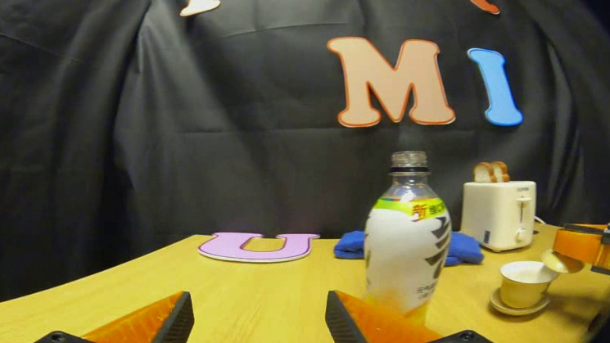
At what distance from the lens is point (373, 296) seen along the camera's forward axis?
6.95 inches

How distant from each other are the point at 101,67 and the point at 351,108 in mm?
887

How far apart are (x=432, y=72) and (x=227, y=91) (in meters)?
0.701

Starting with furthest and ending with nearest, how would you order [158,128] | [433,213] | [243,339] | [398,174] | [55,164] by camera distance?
[158,128]
[55,164]
[243,339]
[398,174]
[433,213]

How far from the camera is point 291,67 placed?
0.806m

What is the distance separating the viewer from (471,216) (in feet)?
2.084

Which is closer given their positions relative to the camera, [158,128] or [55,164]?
[55,164]

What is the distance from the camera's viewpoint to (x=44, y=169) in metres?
0.453

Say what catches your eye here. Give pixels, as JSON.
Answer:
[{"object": "open teacup", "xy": [525, 283]}, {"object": "water bottle", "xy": [408, 241]}]

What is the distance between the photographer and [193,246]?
65.1 cm

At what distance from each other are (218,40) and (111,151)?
24.10 inches

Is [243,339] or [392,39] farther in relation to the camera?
[392,39]

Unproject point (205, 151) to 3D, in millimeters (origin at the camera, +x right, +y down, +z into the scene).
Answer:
(-335, -79, 845)

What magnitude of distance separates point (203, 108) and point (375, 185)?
64.9cm

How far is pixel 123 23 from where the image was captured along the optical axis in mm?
740

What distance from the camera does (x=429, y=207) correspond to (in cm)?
16.6

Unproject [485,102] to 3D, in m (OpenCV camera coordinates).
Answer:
(0.630, -0.270, 0.723)

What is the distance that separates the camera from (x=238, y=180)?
2.757ft
